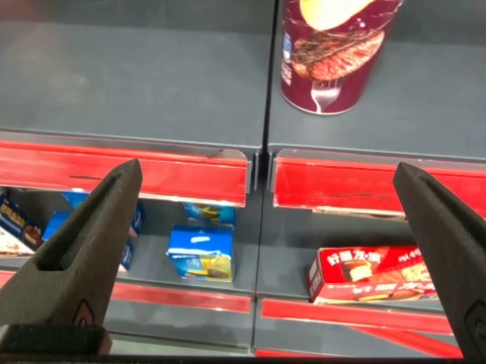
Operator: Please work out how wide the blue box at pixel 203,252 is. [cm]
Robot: I'd put it at 9.7 cm.
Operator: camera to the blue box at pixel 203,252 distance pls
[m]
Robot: Approximately 0.480 m.
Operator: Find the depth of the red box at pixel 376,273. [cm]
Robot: Roughly 47.1 cm from the viewpoint.
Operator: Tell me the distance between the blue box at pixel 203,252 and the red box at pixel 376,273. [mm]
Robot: They're about 251 mm apart.
